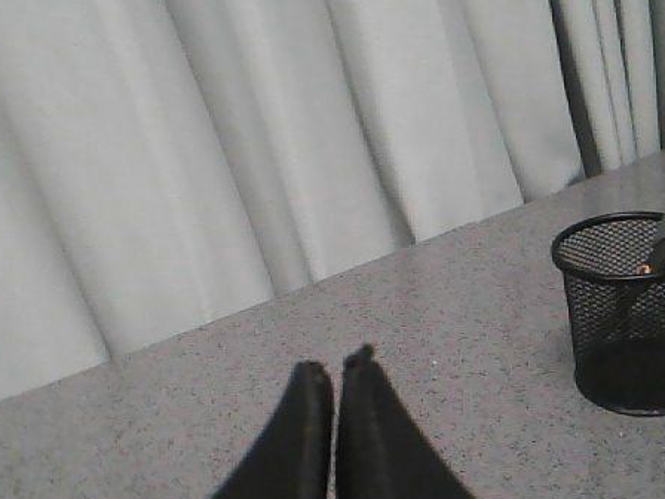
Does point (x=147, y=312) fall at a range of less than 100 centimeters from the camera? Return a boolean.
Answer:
True
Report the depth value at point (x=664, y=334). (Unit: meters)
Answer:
Roughly 0.420 meters.
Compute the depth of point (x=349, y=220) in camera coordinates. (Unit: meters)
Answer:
0.696 meters from the camera.
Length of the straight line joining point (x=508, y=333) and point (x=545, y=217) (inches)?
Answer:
Just about 8.0 inches.
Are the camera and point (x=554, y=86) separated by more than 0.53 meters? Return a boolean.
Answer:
True
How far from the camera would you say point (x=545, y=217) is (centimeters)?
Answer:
71.7 centimeters.
